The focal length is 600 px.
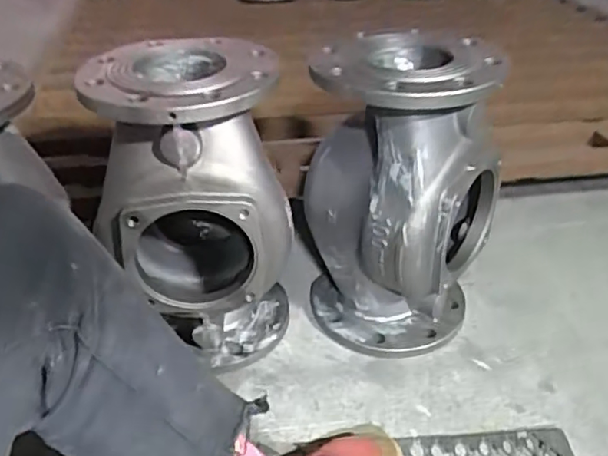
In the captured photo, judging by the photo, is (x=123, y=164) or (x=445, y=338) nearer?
(x=123, y=164)

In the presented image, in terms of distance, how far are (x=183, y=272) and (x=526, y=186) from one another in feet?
2.112

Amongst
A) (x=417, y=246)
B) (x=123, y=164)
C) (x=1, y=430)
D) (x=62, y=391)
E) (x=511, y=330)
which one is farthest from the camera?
(x=511, y=330)

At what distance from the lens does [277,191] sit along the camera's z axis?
2.292 feet

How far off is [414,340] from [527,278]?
0.697 feet

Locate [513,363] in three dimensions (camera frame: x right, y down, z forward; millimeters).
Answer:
(272, 175, 779)

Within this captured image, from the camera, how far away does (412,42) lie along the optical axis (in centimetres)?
70.0

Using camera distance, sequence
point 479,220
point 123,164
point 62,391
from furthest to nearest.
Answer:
point 479,220 → point 123,164 → point 62,391

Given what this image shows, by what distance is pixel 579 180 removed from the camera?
1.100 meters

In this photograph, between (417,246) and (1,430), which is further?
(417,246)

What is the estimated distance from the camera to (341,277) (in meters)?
0.806

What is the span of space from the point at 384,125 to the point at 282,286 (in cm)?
35.9

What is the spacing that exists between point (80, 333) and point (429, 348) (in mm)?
535

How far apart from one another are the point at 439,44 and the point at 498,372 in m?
0.412

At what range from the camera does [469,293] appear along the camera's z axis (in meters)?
0.866

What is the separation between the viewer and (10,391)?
331mm

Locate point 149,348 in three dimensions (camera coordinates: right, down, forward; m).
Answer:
(-0.102, 0.080, 0.398)

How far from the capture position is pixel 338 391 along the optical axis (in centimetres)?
74.9

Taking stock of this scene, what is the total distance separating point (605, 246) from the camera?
3.049 feet

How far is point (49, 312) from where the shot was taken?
337 mm

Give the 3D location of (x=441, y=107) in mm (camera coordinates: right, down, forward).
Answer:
(138, -121, 606)

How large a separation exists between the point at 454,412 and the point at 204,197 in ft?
1.274
